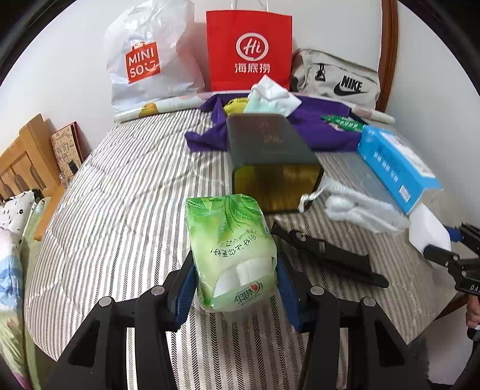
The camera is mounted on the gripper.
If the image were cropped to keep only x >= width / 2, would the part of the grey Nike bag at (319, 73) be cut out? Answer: No.
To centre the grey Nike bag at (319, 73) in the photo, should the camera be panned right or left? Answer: Right.
